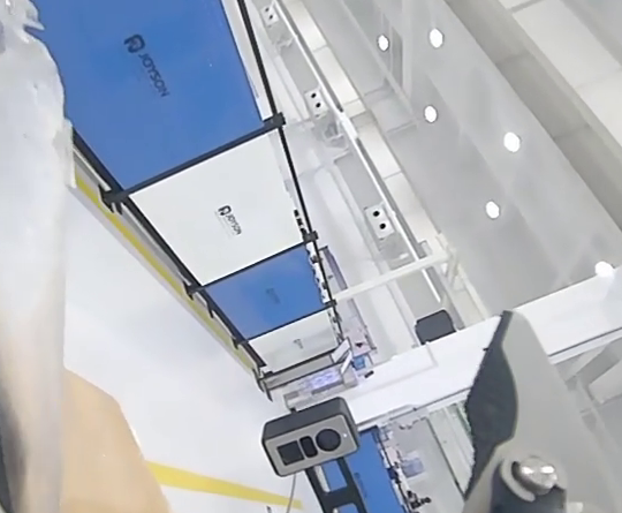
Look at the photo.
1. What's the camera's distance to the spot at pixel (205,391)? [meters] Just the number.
3.48
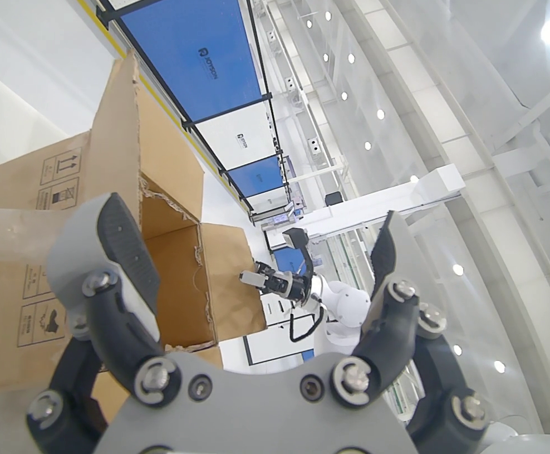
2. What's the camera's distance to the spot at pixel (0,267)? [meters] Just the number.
0.24
